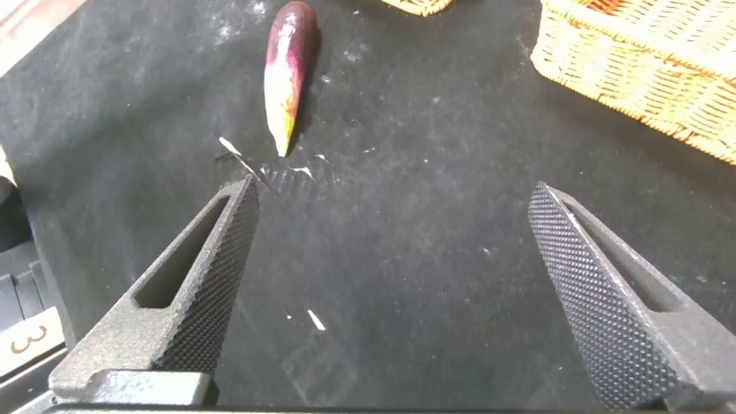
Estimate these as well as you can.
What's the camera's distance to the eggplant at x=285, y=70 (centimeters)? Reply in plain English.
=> The eggplant at x=285, y=70 sits 35.6 cm from the camera.
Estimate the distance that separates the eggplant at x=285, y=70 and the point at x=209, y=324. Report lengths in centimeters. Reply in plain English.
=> The straight-line distance between the eggplant at x=285, y=70 and the point at x=209, y=324 is 30.6 cm.
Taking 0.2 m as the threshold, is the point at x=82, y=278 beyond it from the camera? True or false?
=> True
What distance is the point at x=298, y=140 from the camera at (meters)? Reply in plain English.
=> From where the picture was taken, the point at x=298, y=140 is about 0.359 m away.
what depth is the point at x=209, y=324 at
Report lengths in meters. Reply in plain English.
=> Relative to the camera, the point at x=209, y=324 sits at a depth of 0.100 m.
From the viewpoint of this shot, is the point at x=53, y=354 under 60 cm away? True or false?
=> True
